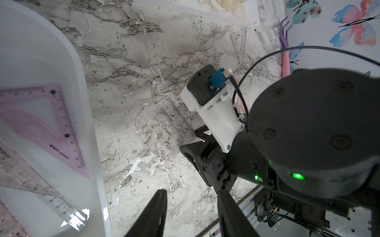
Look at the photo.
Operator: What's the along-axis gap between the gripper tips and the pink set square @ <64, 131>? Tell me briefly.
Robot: About 0.078 m, forward only.
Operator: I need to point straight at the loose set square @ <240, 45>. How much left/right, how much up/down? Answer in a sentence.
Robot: Move 0.134 m right and 0.097 m up.
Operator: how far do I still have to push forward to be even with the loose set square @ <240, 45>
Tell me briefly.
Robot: Something like 0.354 m.
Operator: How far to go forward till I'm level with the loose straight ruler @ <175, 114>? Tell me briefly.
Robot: Around 0.166 m to go.
